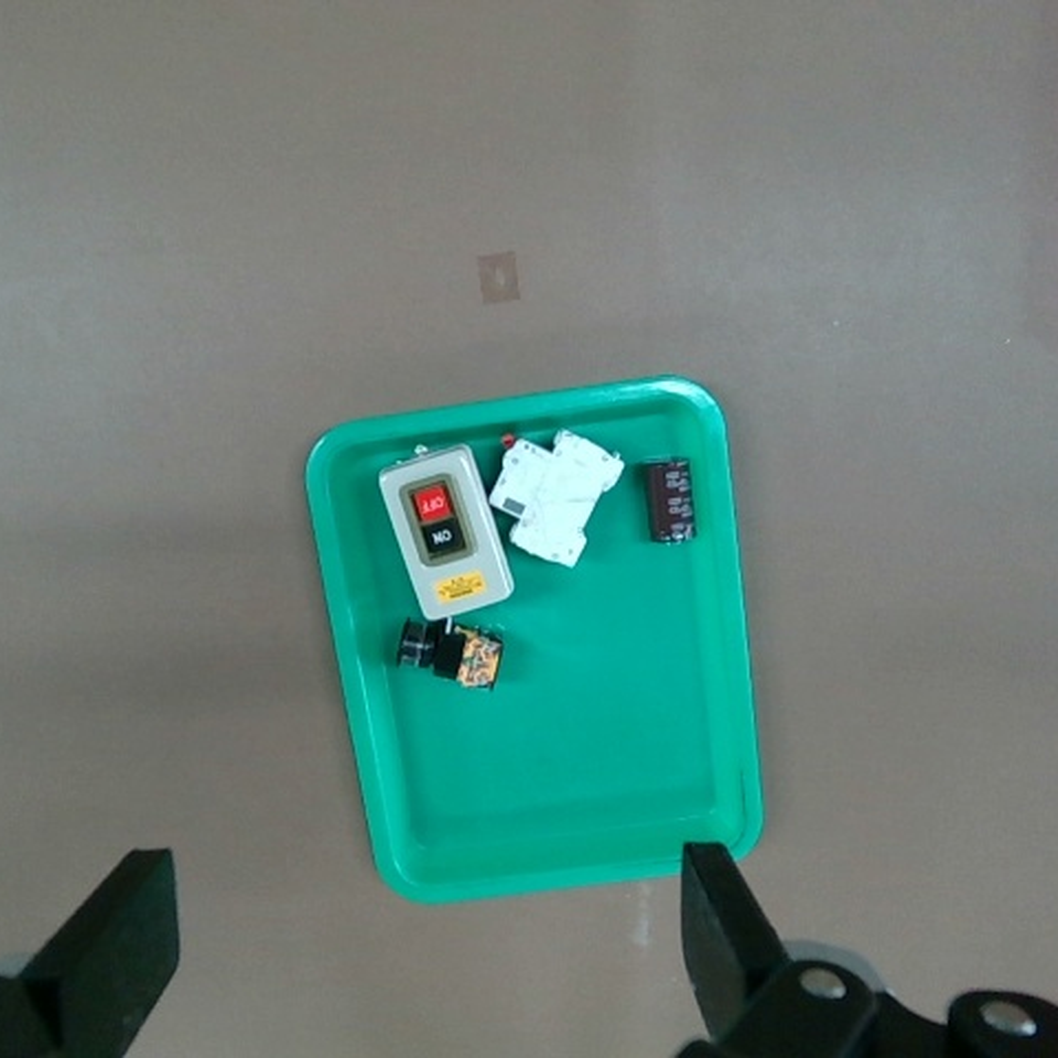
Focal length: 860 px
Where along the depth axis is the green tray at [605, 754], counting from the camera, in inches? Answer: The camera is 23.2 in from the green tray at [605, 754].
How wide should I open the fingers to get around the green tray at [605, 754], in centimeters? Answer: Close to 26.1 cm.
